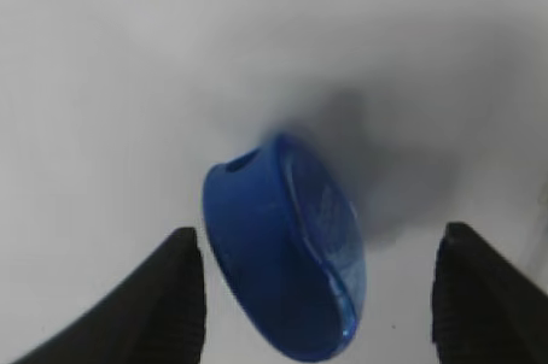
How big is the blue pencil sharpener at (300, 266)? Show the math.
Physical size ≈ 4.0 cm
Opposite edges: (245, 156), (342, 349)
Apparent size = sqrt((342 - 245)^2 + (349 - 156)^2) = 216 px
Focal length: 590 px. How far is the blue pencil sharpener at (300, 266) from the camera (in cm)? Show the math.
Depth = focal length * physical size / apparent size = 590 * 4.0 / 216 = 10.9 cm
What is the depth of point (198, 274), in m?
0.111
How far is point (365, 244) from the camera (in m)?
0.143
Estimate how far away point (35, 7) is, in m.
0.124
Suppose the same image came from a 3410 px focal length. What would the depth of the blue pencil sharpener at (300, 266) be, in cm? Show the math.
Depth = focal length * physical size / apparent size = 3410 * 4.0 / 216 = 63.1 cm
